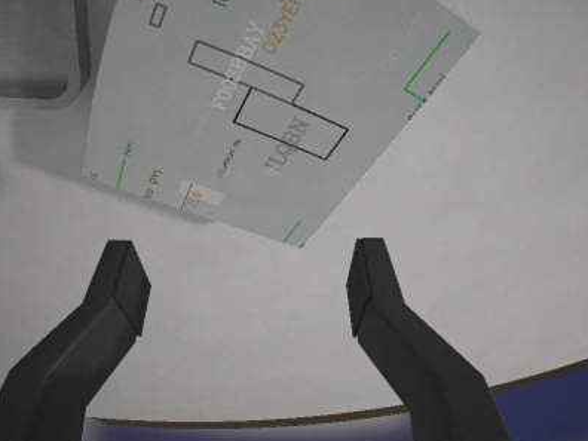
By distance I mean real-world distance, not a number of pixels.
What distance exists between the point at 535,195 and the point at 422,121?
10.6 cm

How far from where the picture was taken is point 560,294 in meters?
0.33

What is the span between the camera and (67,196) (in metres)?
0.23

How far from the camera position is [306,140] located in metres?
0.16

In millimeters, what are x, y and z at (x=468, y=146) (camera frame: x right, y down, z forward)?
(96, -40, 202)

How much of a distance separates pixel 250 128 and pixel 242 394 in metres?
0.45

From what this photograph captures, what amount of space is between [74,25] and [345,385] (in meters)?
0.48

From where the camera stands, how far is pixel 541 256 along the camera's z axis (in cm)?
27.9

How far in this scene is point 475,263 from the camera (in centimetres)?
28.3

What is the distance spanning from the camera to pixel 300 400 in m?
0.53

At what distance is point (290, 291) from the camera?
308 millimetres

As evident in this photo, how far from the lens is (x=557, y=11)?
0.459 ft

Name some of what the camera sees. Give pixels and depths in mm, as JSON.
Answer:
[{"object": "box", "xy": [263, 80], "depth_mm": 141}]

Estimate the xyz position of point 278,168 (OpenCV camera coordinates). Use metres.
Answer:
(-0.007, -0.023, 0.173)
